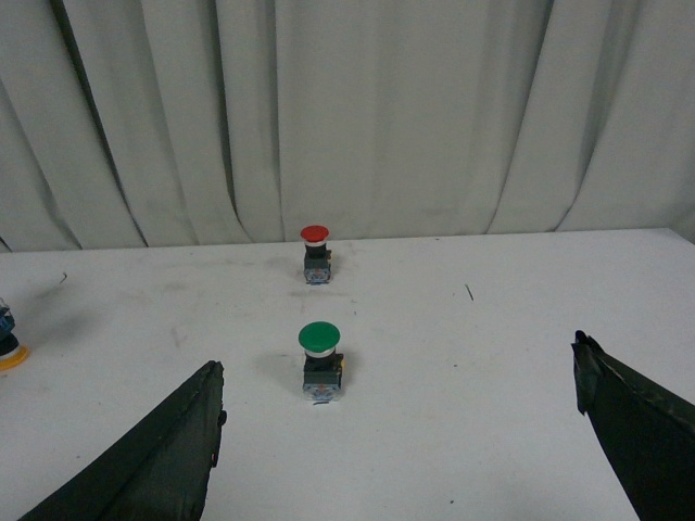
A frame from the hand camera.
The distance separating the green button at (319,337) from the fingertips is 12 inches.
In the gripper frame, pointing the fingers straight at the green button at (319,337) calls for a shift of 1 inch to the left and 7 inches down.
